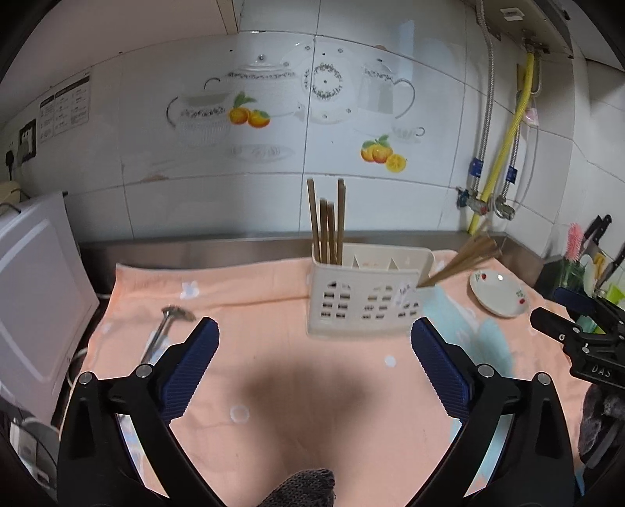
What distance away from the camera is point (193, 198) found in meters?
0.367

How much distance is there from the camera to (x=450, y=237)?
518 mm

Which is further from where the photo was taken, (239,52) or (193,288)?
(193,288)

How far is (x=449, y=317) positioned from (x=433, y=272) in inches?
5.22

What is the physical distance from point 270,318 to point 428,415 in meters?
0.300

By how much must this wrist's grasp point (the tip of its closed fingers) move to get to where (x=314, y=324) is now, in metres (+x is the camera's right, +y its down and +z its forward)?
(-0.001, 0.077, 0.230)

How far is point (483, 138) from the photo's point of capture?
0.382 meters

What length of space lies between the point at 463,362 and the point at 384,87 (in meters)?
0.429

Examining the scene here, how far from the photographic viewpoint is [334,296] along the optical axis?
329 mm

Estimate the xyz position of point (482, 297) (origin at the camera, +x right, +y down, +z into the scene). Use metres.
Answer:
(0.405, 0.110, 0.473)

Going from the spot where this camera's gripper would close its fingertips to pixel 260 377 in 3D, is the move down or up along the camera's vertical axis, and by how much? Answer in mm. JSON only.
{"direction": "down", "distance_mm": 139}

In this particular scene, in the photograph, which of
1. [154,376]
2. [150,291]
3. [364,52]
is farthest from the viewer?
[150,291]

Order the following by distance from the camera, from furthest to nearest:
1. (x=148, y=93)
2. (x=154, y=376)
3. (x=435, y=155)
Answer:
(x=435, y=155), (x=148, y=93), (x=154, y=376)

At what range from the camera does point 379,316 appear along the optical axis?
352 mm

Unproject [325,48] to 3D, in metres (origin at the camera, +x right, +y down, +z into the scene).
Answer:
(0.017, -0.329, 0.284)

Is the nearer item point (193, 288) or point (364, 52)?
point (364, 52)

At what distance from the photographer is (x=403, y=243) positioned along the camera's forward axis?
0.484 meters

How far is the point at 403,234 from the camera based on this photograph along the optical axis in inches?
18.95

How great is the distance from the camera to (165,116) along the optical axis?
0.926 ft

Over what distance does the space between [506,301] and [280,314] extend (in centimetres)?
54.3

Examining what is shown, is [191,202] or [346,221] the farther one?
[346,221]

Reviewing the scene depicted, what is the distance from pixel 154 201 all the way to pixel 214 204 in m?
0.114

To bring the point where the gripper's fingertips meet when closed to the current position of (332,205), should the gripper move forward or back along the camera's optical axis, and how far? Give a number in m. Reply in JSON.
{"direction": "forward", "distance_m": 0.103}

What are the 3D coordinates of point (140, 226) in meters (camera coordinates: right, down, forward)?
(-0.326, -0.049, 0.361)

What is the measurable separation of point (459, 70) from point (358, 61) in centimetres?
24.2

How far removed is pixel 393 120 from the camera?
0.372 metres

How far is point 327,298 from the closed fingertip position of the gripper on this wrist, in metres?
0.205
